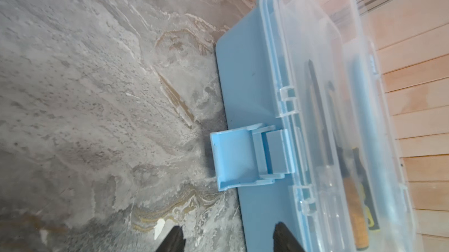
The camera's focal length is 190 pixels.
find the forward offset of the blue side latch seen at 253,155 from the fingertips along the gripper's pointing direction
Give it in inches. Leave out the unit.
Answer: 3.0
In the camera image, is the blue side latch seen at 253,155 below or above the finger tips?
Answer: above
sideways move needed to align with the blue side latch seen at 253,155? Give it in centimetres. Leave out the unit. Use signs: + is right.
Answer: 2.3
